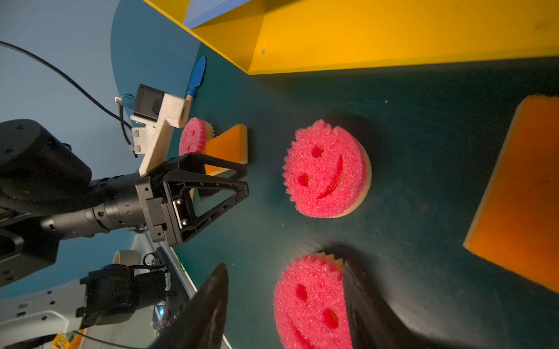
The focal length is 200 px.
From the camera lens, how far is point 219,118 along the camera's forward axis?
0.457 meters

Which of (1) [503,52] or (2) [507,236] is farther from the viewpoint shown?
(1) [503,52]

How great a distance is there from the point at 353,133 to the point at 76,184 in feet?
0.946

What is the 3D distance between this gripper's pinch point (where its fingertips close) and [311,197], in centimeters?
13.2

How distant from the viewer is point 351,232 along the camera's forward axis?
0.223 meters

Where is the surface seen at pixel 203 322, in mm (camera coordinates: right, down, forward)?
(-27, 52, 67)

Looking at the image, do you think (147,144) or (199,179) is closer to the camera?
(199,179)

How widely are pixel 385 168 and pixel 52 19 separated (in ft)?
2.465

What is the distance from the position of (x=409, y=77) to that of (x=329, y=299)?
231 millimetres

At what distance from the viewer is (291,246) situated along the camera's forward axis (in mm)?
270

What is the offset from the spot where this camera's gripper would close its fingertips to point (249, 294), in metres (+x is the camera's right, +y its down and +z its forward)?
(-0.049, 0.144, 0.207)

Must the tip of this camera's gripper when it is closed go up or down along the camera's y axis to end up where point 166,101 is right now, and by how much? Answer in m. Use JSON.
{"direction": "up", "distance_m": 0.106}

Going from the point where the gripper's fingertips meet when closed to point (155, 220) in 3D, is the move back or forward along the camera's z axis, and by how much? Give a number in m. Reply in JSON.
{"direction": "forward", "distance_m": 0.088}

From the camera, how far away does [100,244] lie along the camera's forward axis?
0.626m

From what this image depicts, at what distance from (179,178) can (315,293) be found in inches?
6.65

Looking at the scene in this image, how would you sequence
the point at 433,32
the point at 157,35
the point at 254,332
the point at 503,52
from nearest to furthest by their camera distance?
the point at 503,52 < the point at 433,32 < the point at 254,332 < the point at 157,35

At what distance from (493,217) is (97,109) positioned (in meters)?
0.790

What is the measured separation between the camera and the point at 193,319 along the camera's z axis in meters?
0.063

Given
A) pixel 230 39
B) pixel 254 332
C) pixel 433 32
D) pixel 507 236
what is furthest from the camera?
pixel 230 39

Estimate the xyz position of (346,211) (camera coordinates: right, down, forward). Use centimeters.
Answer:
(7.2, 5.3, 21.4)

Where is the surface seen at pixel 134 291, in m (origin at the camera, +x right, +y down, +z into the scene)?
(-0.288, 0.243, 0.384)

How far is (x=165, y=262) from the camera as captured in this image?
47.5 centimetres

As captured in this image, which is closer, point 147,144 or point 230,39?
point 147,144

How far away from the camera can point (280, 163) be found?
311 millimetres

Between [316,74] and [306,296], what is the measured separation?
0.904ft

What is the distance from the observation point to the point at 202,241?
0.408 m

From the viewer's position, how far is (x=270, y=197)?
1.024 feet
